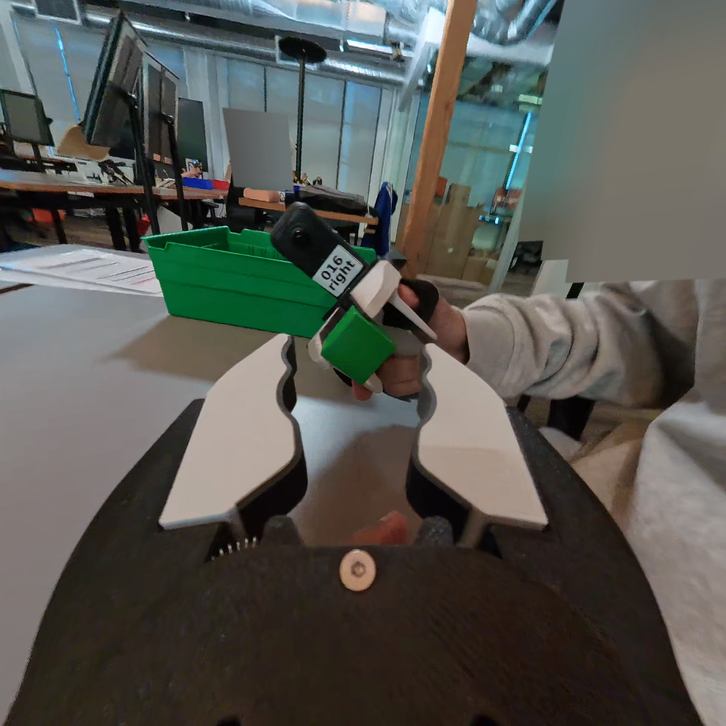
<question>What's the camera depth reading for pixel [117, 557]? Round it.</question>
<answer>0.06 m.</answer>
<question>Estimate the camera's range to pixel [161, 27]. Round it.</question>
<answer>4.78 m.</answer>
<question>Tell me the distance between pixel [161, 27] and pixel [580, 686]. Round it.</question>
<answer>7.79 m.</answer>
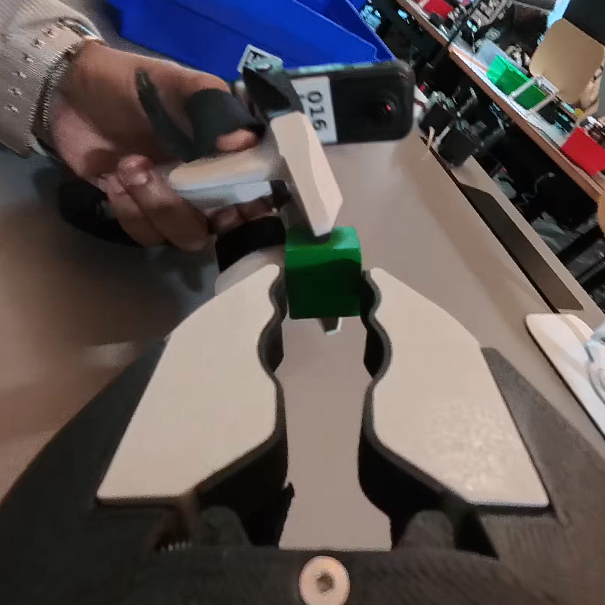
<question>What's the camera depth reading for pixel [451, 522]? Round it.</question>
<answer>0.06 m.</answer>
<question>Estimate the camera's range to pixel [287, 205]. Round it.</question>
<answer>0.21 m.</answer>
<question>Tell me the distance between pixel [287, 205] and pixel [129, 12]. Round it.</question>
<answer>0.31 m.</answer>
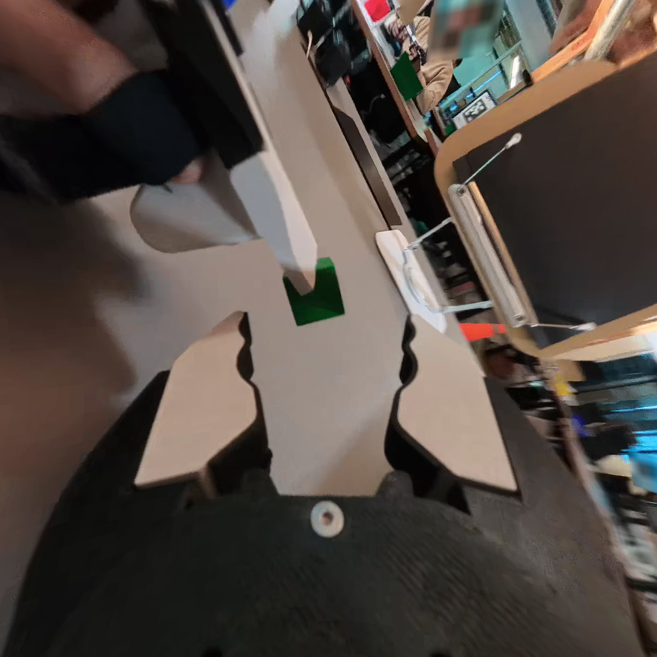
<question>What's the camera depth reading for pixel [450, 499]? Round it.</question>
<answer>0.06 m.</answer>
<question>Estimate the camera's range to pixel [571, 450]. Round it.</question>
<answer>1.92 m.</answer>
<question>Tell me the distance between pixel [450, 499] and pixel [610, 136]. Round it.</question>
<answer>0.51 m.</answer>
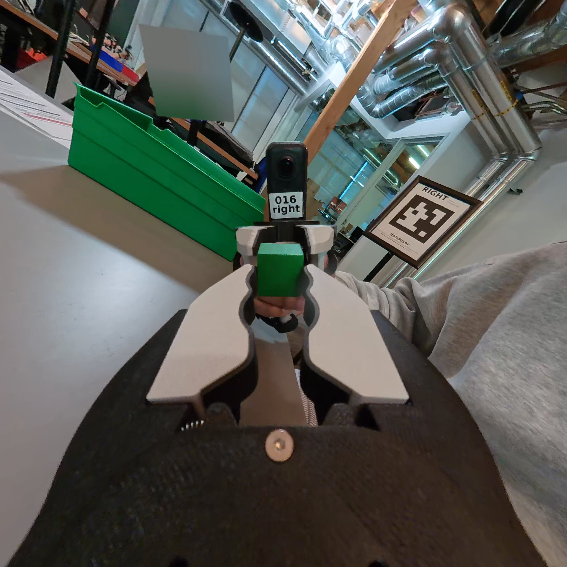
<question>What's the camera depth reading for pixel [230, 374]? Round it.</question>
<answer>0.07 m.</answer>
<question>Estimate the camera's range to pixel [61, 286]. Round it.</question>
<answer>0.18 m.</answer>
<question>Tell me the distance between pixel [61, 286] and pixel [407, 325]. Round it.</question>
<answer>0.43 m.</answer>
